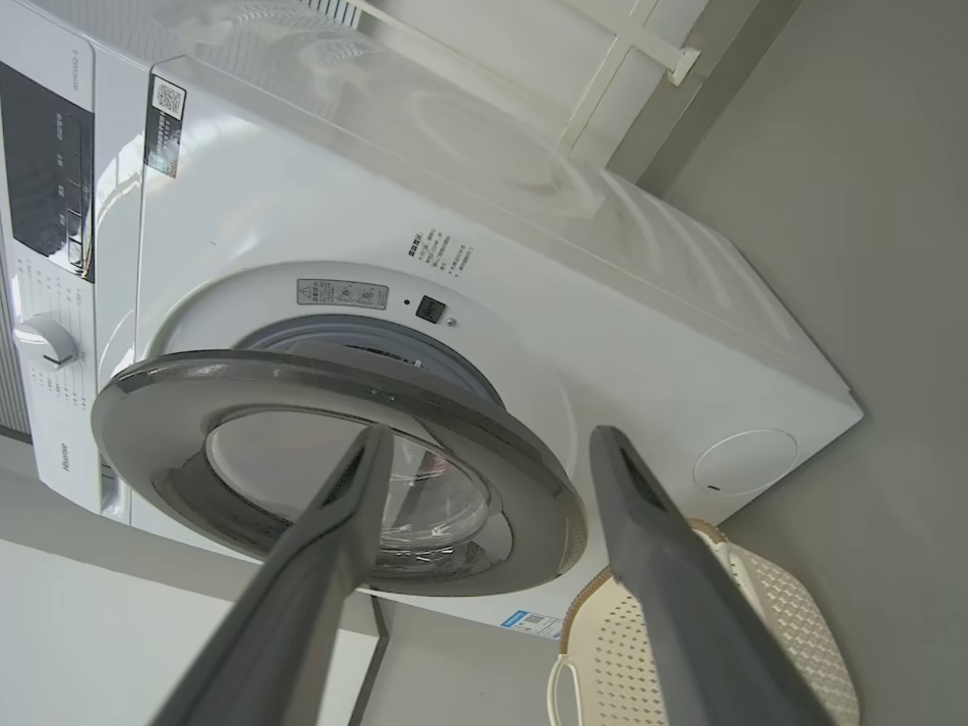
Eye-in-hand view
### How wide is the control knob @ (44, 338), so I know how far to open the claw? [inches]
1.9

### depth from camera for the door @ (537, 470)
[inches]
16.0

